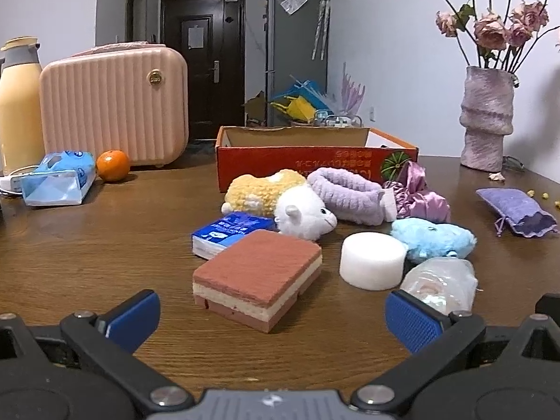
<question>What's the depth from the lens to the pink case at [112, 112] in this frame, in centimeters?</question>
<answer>60.3 cm</answer>
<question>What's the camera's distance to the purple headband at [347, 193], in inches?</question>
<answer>16.0 in</answer>
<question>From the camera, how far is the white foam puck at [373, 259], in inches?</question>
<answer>11.3 in</answer>
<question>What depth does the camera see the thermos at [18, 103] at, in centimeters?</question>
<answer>57.4 cm</answer>
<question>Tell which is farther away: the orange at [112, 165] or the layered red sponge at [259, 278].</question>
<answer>the orange</answer>
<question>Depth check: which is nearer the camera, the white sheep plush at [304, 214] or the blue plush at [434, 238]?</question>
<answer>the blue plush</answer>
